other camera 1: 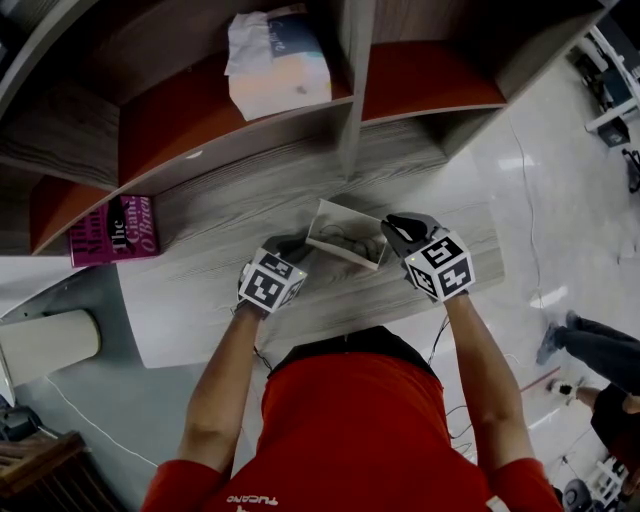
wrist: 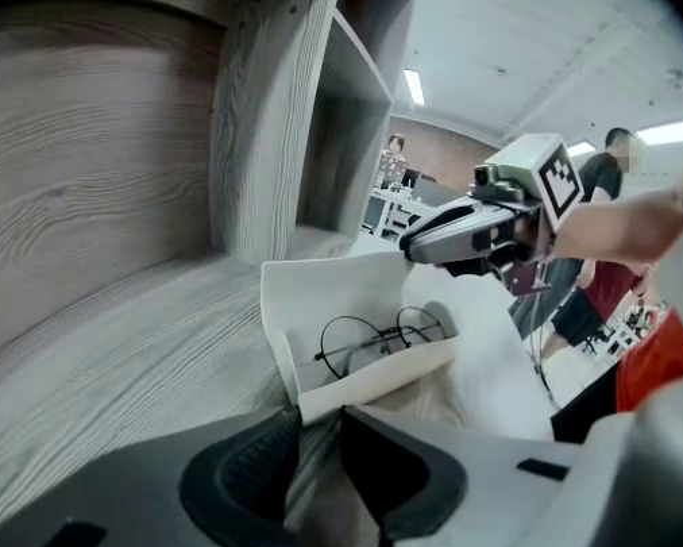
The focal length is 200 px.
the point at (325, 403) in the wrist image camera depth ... 4.1 inches.
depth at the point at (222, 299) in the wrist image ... 6.6 inches.
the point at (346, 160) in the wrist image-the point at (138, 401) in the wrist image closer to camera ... The point at (138, 401) in the wrist image.
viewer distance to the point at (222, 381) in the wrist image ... 4.0 inches.
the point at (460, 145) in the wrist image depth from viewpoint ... 132.8 inches.
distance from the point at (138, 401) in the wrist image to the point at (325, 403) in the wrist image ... 4.5 inches.
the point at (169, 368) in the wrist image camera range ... 3.7 inches.
